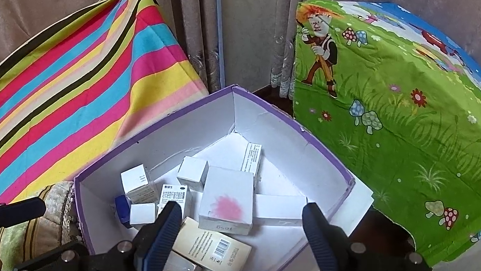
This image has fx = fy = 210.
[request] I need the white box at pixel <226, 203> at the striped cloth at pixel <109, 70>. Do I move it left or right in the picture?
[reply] left
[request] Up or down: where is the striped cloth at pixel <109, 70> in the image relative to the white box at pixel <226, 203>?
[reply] up
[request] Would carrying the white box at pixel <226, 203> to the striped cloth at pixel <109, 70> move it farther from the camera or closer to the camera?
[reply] farther
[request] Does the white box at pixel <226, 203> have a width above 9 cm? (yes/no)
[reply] No.
